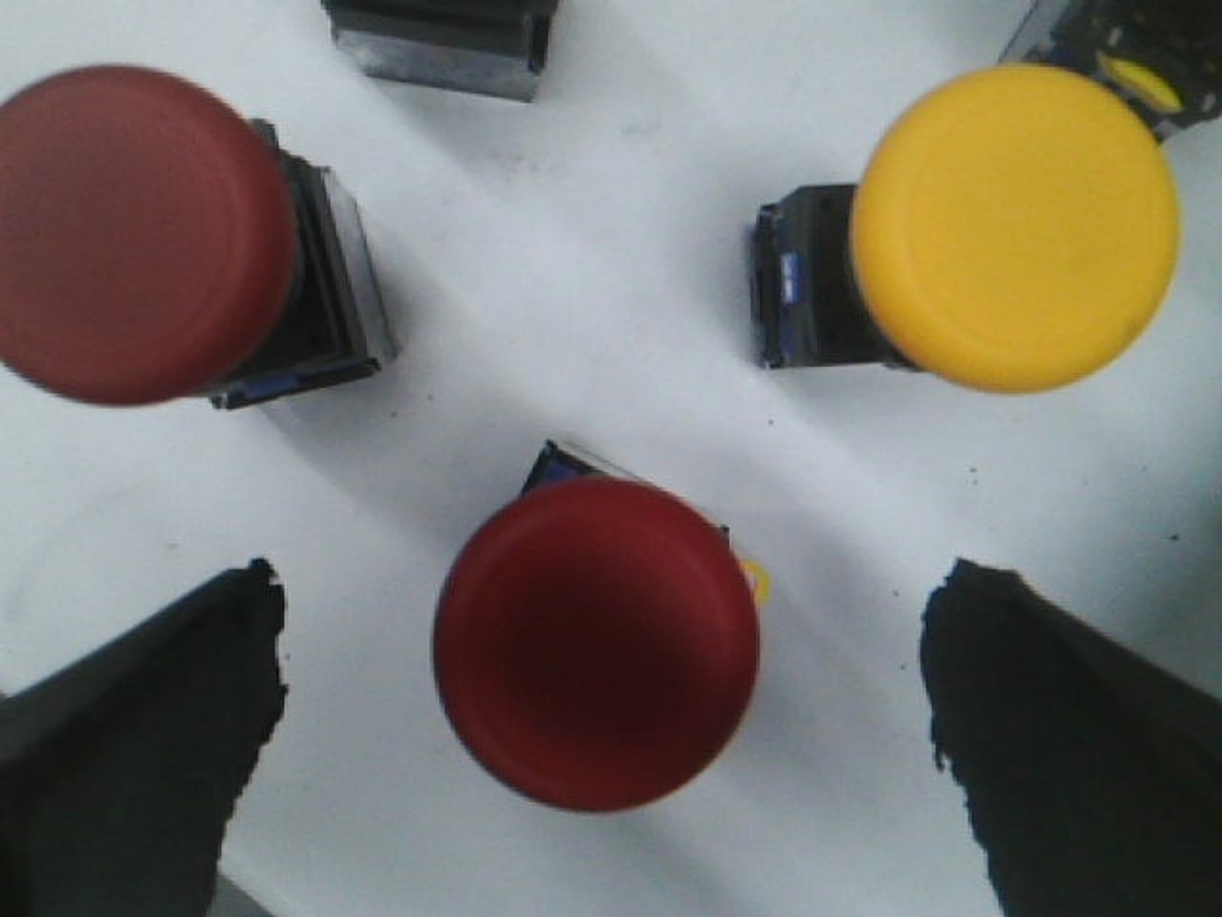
Would you mind estimating how wide the yellow button at (1016, 214) is?
A: 0.08 m
B: 0.04 m
-> B
What's the camera's distance to the red button at (149, 234)?
A: 0.20 m
B: 0.10 m
-> B
I need the actual distance from the red button at (149, 234) to the yellow button at (1016, 214), not the on-screen one.
A: 0.10 m
B: 0.20 m
-> A
